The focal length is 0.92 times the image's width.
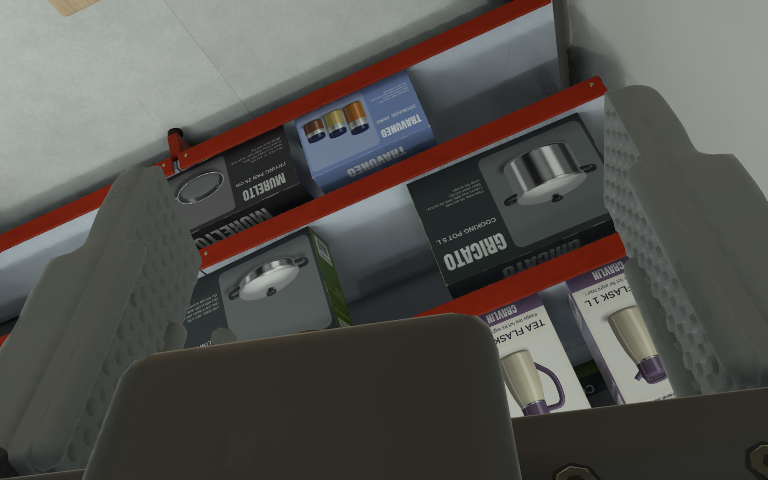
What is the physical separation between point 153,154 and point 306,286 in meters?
0.663

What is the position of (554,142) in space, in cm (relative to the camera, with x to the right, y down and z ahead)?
(37.1, -21.2, 153.7)

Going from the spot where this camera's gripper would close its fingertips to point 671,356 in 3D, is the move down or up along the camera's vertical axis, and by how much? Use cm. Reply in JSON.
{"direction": "down", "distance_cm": 3.2}

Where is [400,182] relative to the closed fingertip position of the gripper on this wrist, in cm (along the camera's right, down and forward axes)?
(3.6, -11.4, 140.0)

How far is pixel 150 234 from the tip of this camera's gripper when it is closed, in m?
0.051

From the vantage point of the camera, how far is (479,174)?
5.094 feet

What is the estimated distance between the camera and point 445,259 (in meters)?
1.486

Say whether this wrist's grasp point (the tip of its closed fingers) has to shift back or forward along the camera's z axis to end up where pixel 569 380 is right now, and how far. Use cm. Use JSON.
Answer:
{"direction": "forward", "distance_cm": 114.5}

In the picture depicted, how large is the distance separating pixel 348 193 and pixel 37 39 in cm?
73.8

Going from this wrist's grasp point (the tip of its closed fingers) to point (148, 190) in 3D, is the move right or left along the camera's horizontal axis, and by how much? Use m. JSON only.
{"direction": "left", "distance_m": 0.049}

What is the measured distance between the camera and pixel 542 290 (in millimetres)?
1401

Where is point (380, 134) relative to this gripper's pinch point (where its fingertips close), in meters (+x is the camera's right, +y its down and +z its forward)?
(-0.009, -0.233, 1.486)

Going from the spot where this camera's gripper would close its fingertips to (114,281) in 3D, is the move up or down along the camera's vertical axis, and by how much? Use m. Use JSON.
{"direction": "down", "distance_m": 0.020}

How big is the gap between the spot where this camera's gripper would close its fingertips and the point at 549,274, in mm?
1256

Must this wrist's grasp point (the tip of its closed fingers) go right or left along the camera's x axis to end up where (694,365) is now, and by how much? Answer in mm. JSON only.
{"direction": "right", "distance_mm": 47}

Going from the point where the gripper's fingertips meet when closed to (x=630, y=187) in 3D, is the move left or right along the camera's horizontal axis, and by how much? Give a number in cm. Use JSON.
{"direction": "right", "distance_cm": 4.2}

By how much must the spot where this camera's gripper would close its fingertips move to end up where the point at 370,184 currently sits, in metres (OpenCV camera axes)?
(-0.031, -0.111, 1.417)

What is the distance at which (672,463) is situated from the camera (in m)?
0.066

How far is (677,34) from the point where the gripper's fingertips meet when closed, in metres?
1.211

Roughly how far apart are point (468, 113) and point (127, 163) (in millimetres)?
934
